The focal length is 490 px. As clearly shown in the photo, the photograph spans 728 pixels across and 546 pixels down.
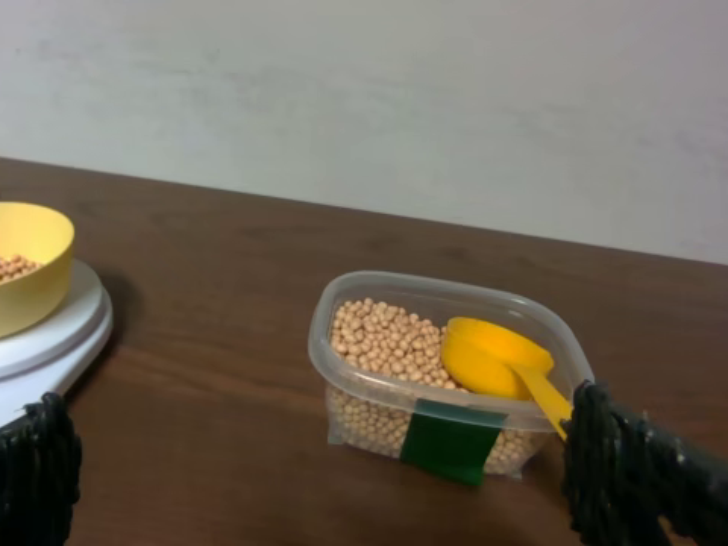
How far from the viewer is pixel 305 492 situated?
273 millimetres

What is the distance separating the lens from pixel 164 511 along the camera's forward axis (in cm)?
24.9

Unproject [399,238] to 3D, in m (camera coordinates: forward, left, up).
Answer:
(0.567, -0.039, 0.039)

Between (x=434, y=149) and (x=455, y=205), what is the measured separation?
0.078 meters

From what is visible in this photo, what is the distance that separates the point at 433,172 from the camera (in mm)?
604

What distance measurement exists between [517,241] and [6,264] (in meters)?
0.531

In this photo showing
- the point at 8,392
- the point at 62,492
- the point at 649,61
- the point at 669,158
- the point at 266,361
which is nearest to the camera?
the point at 62,492

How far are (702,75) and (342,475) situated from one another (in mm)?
553

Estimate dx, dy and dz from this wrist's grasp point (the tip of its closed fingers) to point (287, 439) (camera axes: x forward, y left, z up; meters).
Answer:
(0.209, 0.038, -0.069)

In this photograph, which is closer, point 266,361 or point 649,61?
point 266,361

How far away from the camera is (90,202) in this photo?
0.545m

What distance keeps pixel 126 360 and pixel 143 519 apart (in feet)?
0.419

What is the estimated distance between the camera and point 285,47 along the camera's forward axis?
0.533 meters

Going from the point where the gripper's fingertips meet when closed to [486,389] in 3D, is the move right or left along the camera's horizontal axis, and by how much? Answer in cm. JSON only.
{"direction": "right", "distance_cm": 7.6}

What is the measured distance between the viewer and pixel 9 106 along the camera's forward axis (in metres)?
0.570

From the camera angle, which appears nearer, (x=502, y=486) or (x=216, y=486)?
(x=216, y=486)

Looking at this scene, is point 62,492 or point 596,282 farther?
point 596,282

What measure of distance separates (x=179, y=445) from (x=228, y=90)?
0.418 metres

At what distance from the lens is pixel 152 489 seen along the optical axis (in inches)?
10.21

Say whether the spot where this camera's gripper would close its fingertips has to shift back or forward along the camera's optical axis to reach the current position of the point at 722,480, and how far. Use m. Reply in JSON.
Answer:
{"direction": "back", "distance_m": 0.029}

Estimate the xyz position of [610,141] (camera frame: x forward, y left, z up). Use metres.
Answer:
(0.583, -0.276, 0.148)

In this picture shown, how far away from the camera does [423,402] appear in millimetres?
257

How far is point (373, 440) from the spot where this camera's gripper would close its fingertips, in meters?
0.204

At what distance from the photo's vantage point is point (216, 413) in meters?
0.311

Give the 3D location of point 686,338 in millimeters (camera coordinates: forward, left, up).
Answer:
(476, -290, -60)

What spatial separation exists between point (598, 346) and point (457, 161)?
263mm

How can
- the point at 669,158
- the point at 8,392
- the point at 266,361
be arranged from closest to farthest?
the point at 8,392, the point at 266,361, the point at 669,158
